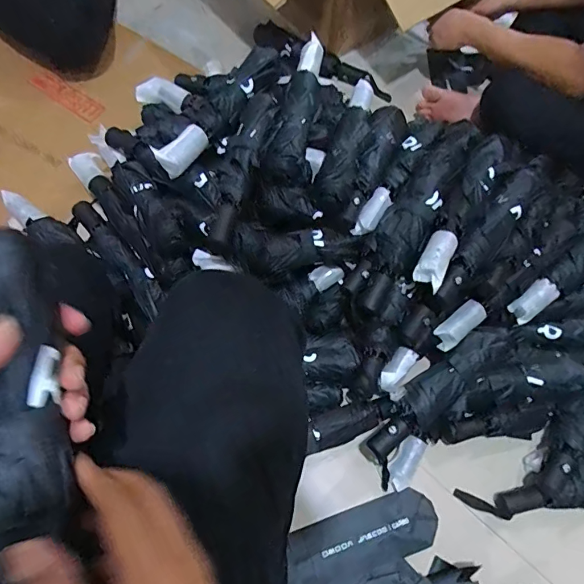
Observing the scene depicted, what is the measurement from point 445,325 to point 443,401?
115 millimetres

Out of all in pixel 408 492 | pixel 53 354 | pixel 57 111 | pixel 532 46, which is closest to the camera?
pixel 53 354

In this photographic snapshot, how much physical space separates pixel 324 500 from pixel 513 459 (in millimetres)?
308

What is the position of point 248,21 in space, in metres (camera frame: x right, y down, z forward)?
(-0.116, -0.723, 1.195)

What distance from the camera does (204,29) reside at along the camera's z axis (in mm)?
1150

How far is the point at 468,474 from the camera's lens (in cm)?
70.6

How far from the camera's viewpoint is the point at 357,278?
702 millimetres

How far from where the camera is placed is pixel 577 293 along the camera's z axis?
0.706 metres

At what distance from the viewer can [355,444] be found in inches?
28.09

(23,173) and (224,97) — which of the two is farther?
(23,173)

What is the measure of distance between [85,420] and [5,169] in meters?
0.786

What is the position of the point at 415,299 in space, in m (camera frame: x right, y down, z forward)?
(0.190, 0.011, 0.691)

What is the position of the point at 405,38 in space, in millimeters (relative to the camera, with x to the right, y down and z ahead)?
(258, -575, 1017)

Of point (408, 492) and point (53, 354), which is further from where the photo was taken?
point (408, 492)

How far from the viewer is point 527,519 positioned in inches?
26.68

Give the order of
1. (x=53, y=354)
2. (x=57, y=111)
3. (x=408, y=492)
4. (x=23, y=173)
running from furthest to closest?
(x=57, y=111)
(x=23, y=173)
(x=408, y=492)
(x=53, y=354)

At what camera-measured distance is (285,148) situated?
24.93 inches

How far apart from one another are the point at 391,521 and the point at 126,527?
53.2cm

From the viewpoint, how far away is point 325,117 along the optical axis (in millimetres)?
794

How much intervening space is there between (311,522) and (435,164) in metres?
0.565

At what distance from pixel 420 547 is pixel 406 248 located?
0.435 metres

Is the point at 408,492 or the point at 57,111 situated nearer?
the point at 408,492

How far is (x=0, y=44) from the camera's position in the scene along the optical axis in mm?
958
